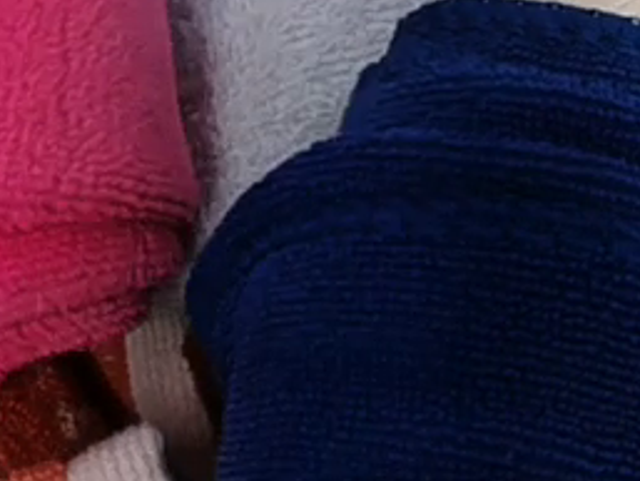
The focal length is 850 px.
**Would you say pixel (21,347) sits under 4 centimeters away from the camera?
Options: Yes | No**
No

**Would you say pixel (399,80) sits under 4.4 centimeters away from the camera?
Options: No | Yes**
No

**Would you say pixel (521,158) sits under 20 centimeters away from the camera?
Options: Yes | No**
Yes

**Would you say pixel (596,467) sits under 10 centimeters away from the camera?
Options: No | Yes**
Yes

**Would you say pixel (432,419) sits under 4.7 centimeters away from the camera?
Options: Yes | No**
No

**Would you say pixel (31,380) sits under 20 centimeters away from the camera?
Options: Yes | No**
Yes

